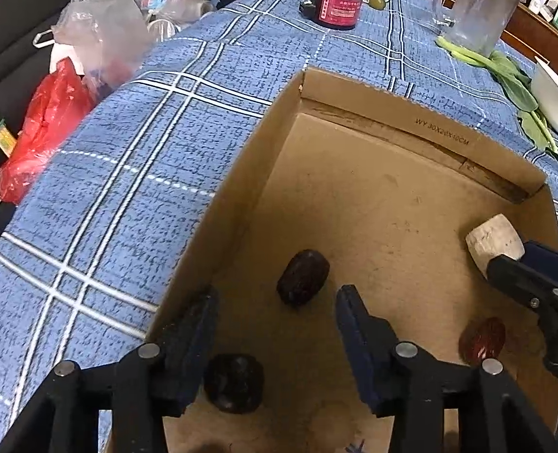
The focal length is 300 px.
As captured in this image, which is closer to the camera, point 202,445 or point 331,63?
point 202,445

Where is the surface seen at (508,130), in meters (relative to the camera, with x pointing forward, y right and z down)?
(0.198, 0.204, -0.082)

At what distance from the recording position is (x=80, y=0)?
0.413 metres

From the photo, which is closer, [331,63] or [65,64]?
[331,63]

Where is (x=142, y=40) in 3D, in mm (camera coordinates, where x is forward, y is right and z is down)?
(513, -300, -406)

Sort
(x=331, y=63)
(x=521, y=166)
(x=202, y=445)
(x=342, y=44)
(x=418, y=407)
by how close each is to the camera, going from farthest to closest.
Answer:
(x=342, y=44) → (x=331, y=63) → (x=521, y=166) → (x=202, y=445) → (x=418, y=407)

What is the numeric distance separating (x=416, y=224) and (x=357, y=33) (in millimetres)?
241

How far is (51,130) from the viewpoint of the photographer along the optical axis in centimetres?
39.2

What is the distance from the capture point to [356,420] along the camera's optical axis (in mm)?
115

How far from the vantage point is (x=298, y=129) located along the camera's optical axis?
192 millimetres

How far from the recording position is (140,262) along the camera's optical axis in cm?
14.1

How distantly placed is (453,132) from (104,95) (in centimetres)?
61.0

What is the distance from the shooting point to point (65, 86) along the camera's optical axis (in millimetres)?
409

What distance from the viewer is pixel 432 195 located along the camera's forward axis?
179mm

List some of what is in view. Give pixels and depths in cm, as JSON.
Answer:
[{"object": "open cardboard box", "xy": [426, 115], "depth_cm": 16.7}, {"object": "red date", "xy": [483, 339], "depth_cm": 12.1}, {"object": "dark brown date", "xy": [303, 277], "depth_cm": 12.9}]

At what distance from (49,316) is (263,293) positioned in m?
0.113

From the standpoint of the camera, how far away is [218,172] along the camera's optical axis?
17.3cm

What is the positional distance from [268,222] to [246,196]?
1.9cm
